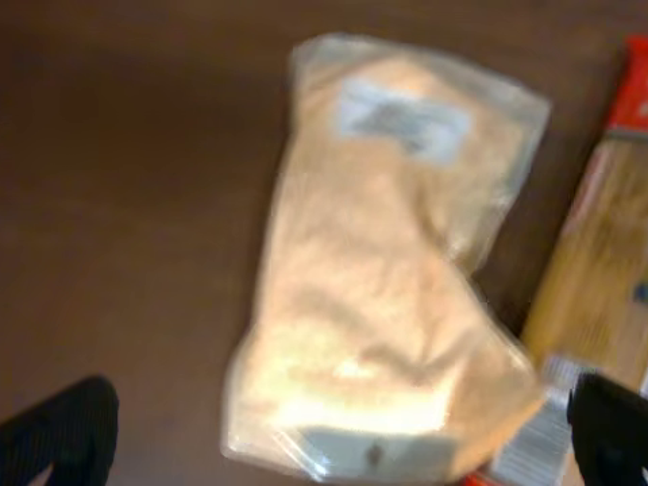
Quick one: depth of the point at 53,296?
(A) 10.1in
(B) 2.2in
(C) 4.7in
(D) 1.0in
(A)
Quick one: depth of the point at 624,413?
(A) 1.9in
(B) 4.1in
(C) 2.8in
(C)
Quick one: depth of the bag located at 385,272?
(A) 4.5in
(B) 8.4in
(B)
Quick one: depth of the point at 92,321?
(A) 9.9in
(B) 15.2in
(A)
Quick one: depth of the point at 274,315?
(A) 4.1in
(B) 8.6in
(B)
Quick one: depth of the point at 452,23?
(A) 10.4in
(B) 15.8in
(A)
